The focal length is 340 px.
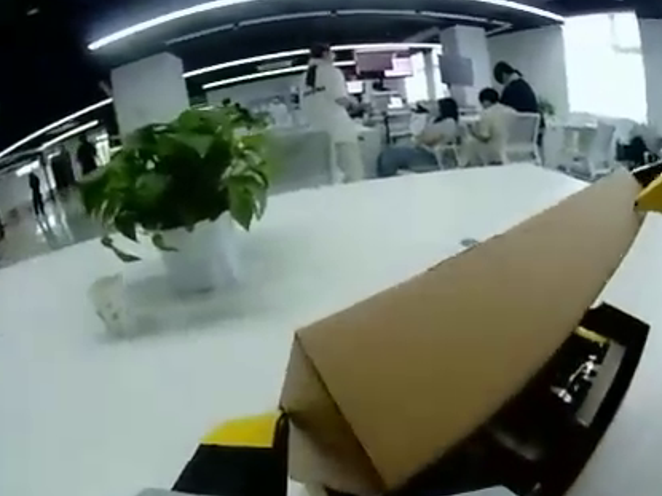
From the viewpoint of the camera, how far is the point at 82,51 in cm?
312.5

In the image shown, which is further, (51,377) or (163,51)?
(163,51)

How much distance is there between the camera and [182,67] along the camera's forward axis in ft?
15.956

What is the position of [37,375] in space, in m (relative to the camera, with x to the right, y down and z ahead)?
(-0.471, 0.196, 0.360)

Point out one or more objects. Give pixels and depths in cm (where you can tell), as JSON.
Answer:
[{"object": "potted green plant", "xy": [182, 181], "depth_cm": 45.1}, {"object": "brown cardboard lid", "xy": [463, 330]}, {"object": "black shoe box", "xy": [598, 364]}, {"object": "white table", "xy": [34, 410]}, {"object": "small white cup", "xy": [114, 300], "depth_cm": 44.2}]

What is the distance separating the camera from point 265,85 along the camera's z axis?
558.0 cm

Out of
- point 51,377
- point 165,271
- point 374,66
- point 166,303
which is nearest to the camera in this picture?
point 51,377

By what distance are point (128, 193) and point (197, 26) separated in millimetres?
5105

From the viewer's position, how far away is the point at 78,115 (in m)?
4.219

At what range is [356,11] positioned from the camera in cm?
474.8

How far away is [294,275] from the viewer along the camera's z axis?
0.573 meters

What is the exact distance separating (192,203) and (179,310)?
0.178 metres

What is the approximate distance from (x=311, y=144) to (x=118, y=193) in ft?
5.046

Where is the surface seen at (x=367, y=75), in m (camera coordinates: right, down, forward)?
(0.401, -1.842, 3.282)

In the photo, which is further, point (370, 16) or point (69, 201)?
point (370, 16)

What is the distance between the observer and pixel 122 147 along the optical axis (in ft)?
1.382

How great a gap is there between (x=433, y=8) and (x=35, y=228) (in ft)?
24.943

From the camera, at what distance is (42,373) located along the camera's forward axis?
364 mm
